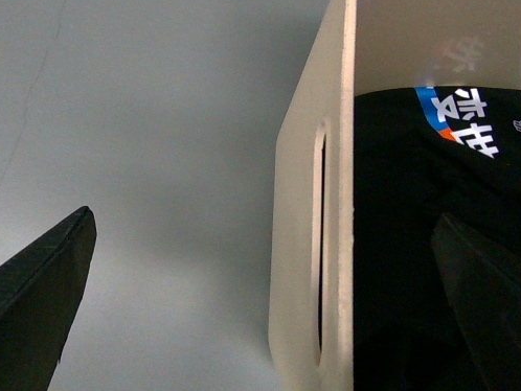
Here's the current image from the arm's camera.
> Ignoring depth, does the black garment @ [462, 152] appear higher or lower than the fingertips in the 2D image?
higher
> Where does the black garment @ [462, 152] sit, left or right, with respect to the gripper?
right
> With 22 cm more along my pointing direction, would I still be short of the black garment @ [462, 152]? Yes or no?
no
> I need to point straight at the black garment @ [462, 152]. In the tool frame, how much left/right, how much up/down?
right 15.5 cm, down 7.8 cm
